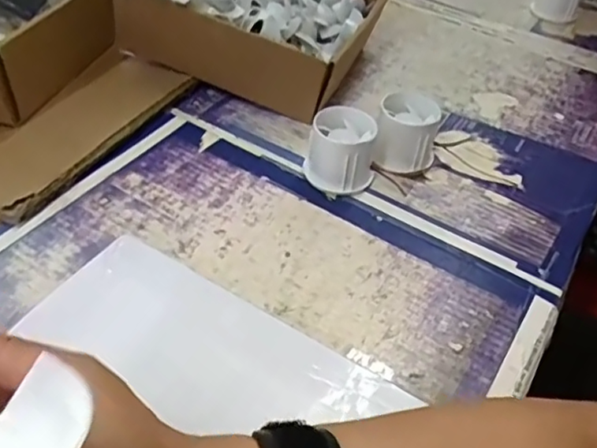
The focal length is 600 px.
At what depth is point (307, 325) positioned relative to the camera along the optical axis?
1.304 feet

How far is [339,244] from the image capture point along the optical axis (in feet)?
1.482

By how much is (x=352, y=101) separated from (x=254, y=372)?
32.0 cm

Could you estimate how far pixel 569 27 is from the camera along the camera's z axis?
714 millimetres

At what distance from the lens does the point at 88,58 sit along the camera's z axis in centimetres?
56.1

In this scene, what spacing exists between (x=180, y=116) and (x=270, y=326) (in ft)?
0.780

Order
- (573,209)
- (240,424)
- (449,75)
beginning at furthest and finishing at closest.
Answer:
(449,75)
(573,209)
(240,424)

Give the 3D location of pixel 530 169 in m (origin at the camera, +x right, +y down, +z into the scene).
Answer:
(0.207, -0.049, 0.523)

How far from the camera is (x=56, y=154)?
47.8 centimetres

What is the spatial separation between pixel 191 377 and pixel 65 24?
0.328 metres

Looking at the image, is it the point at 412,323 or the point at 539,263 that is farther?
the point at 539,263

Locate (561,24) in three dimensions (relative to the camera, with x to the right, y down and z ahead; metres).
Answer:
(0.324, -0.247, 0.722)

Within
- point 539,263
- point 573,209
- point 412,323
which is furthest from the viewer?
point 573,209

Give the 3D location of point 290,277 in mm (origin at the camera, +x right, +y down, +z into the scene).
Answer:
(-6, 38, 425)

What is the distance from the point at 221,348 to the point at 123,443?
149mm

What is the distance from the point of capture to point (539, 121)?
57.8 cm

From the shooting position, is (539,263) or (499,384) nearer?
(499,384)

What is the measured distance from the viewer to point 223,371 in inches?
14.42

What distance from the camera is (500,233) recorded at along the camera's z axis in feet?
1.533

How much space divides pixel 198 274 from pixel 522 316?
0.229 metres

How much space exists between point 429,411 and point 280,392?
0.100 metres

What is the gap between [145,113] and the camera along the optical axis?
529 mm

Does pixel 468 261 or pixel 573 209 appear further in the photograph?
pixel 573 209
